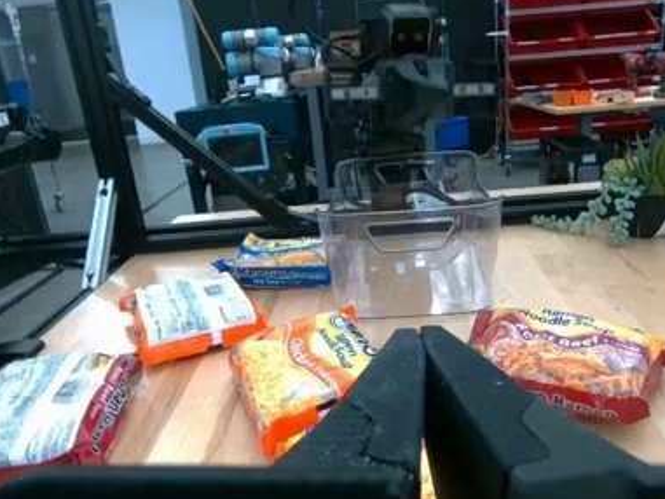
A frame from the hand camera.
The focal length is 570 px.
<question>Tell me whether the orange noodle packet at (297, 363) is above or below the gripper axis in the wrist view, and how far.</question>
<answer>15.7 centimeters down</answer>
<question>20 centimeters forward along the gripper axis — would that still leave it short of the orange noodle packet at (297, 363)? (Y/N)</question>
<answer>Y</answer>
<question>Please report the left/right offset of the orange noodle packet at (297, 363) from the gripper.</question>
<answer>5.5 centimeters left</answer>
